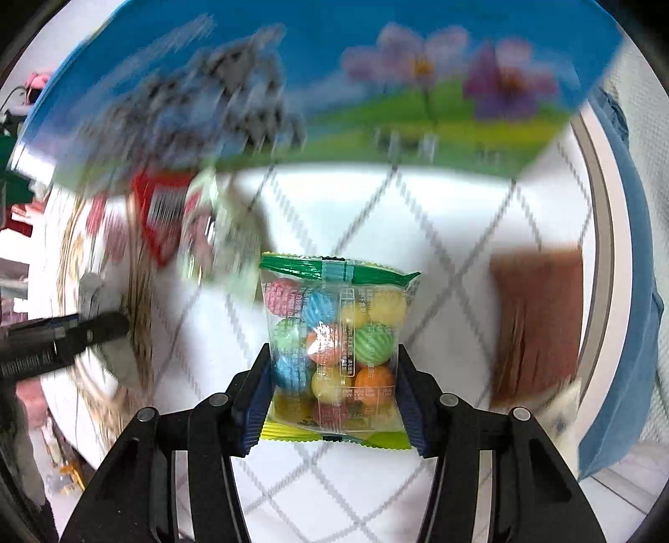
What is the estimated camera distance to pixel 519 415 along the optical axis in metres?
0.057

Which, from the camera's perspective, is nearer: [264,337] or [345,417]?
[345,417]

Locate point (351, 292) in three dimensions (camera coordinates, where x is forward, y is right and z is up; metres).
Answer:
(0.092, 0.006, -0.004)

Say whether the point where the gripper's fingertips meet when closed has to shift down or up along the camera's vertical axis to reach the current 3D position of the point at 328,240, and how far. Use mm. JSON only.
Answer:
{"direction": "up", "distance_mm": 55}

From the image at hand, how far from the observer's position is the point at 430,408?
7.0cm

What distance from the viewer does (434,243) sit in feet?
0.363

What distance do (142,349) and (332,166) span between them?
173 mm

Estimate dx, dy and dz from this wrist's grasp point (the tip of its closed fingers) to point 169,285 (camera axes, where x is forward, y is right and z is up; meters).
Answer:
(0.008, -0.102, 0.034)

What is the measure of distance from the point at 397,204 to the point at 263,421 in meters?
0.106

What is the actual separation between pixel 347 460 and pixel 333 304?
0.087 metres

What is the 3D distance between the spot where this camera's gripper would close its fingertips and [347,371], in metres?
0.043

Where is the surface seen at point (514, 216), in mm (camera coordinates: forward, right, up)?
(105, 91, 33)

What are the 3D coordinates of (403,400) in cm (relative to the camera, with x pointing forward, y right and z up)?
(8.3, 2.5, -4.2)

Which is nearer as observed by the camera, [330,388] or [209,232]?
[330,388]

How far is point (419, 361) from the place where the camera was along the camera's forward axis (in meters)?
0.109

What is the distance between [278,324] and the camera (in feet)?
0.303

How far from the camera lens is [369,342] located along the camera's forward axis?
0.087 meters

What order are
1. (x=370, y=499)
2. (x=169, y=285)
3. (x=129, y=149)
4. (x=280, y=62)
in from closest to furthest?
(x=280, y=62) → (x=129, y=149) → (x=370, y=499) → (x=169, y=285)

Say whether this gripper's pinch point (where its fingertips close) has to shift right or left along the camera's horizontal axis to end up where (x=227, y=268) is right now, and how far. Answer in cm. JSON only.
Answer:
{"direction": "left", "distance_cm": 5.6}

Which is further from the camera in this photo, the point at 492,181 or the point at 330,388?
the point at 492,181

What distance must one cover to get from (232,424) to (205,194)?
0.120 metres

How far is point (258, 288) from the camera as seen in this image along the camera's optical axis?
4.82 inches

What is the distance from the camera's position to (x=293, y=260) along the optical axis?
0.096m

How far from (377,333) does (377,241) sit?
0.147ft

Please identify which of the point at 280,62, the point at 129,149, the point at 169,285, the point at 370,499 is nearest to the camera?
the point at 280,62

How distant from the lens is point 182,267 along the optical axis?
5.26 inches
